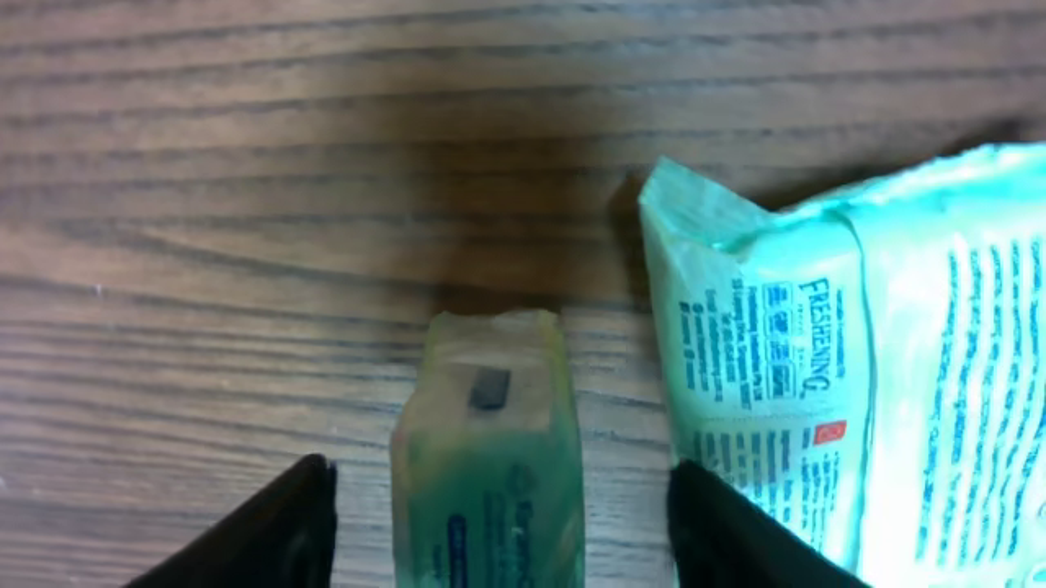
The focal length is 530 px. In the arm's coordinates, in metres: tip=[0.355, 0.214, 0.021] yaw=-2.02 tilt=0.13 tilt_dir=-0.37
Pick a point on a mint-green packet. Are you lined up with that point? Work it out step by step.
Mint-green packet: at (818, 360)
Going straight down, the gripper lands at: (517, 485)
Error right in the image ≈ 0.048 m
Error up in the image ≈ 0.027 m
Image right, in the arm's axes = (cos(yaw), sin(yaw)) = (cos(-2.02), sin(-2.02)) = (-0.434, -0.901)
Image up, in the arm's axes = (-sin(yaw), cos(yaw)) = (0.901, -0.434)
Move = error right · image right + error up · image up = 0.048 · (-0.434, -0.901) + 0.027 · (0.901, -0.434) = (0.003, -0.055) m
Target = tip + move = (0.355, 0.214) + (0.003, -0.055) = (0.358, 0.159) m
Distance to move = √(0.003² + (-0.055)²) = 0.055 m
Lined up (within 0.02 m)? 0.055 ≥ 0.02, so no
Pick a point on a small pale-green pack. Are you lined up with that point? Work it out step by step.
Small pale-green pack: at (487, 433)
Going straight down, the gripper lands at: (517, 485)
Error right in the image ≈ -0.004 m
Error up in the image ≈ 0.022 m
Image right, in the arm's axes = (cos(yaw), sin(yaw)) = (cos(-2.02), sin(-2.02)) = (-0.434, -0.901)
Image up, in the arm's axes = (-sin(yaw), cos(yaw)) = (0.901, -0.434)
Move = error right · image right + error up · image up = -0.004 · (-0.434, -0.901) + 0.022 · (0.901, -0.434) = (0.022, -0.006) m
Target = tip + move = (0.355, 0.214) + (0.022, -0.006) = (0.377, 0.208) m
Distance to move = √(0.022² + (-0.006)²) = 0.023 m
Lined up (within 0.02 m)? 0.023 ≥ 0.02, so no
